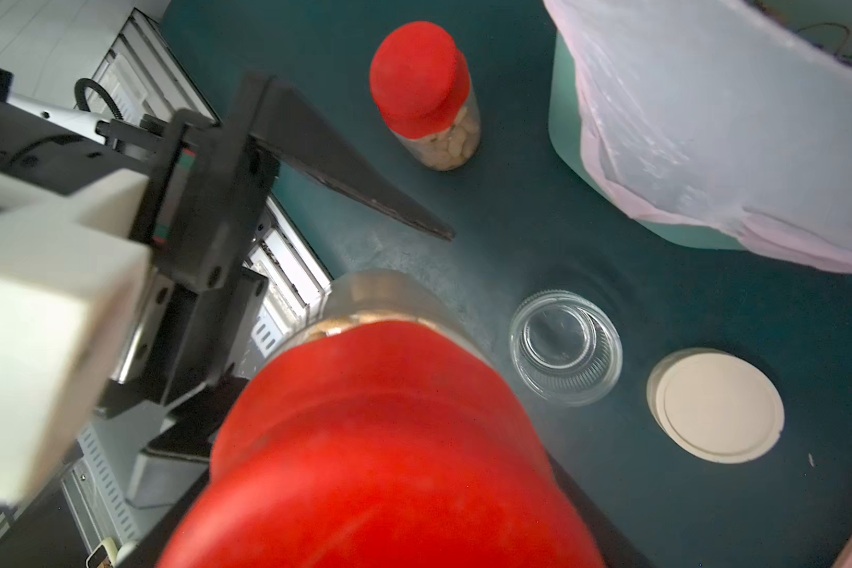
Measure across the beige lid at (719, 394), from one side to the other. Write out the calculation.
Actual size ≈ 7.9 cm
Opposite edges: (690, 453), (738, 358)
Size in pixels = √((738 - 690)² + (453 - 358)²) = 106 px
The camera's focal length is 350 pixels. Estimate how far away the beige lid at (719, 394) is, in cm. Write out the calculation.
Distance = focal length × actual size / size in pixels = 350 × 7.9 / 106 = 26.1 cm
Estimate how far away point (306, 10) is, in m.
0.439
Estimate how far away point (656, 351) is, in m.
0.306
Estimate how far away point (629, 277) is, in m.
0.314
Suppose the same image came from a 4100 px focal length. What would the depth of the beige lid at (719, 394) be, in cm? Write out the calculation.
Distance = focal length × actual size / size in pixels = 4100 × 7.9 / 106 = 305.6 cm
